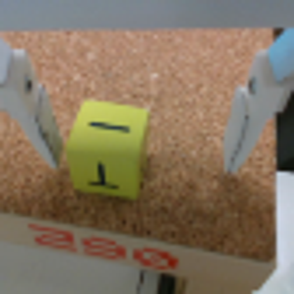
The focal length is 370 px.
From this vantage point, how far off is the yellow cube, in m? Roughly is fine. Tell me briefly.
Estimated at 0.16 m.
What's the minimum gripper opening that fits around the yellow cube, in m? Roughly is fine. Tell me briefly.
Best guess: 0.03 m.
